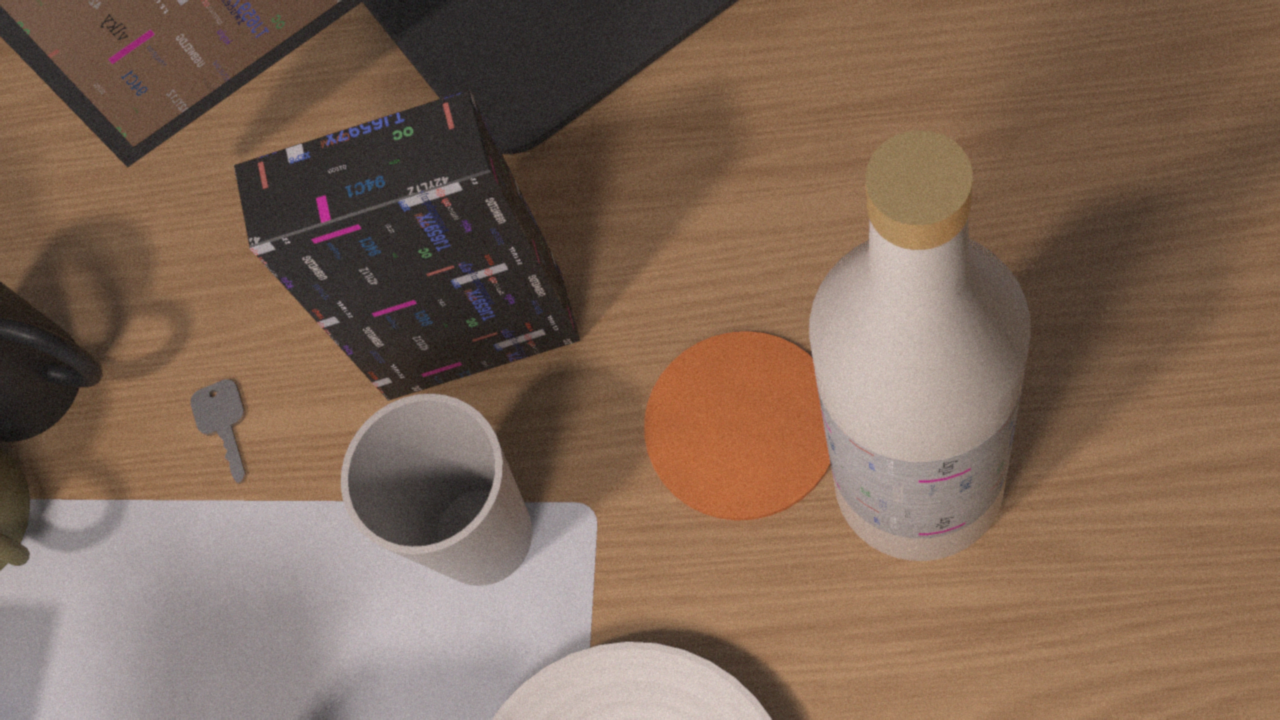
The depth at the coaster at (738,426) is 30 inches.
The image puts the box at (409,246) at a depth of 26 inches.
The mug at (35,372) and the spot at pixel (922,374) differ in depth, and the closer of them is the spot at pixel (922,374).
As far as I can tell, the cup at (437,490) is 30 inches from the camera.
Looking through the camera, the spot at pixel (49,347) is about 29 inches away.
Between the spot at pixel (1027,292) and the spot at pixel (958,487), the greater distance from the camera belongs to the spot at pixel (1027,292).
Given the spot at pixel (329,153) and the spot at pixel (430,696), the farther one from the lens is the spot at pixel (430,696).
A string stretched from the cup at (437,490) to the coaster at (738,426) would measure 6 inches.
